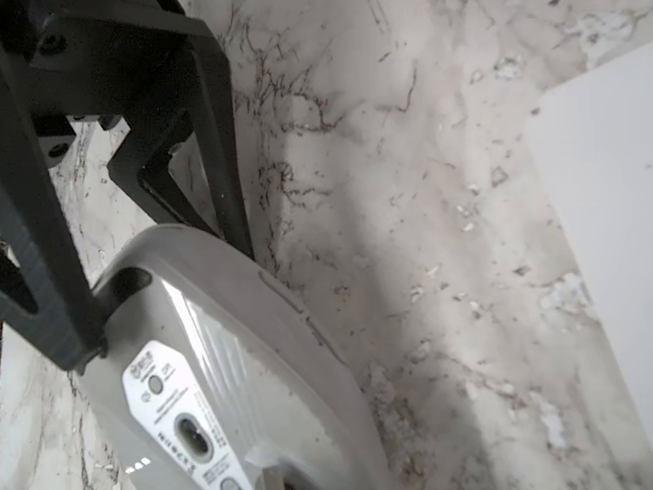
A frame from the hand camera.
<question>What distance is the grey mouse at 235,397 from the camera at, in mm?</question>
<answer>96 mm</answer>
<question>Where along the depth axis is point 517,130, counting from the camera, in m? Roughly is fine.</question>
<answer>0.14 m</answer>
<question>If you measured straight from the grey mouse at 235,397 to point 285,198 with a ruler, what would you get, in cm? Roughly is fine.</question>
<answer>9 cm</answer>
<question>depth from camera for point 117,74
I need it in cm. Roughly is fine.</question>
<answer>14 cm</answer>
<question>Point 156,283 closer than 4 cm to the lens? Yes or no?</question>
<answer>no</answer>
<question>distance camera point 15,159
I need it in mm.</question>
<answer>94 mm</answer>
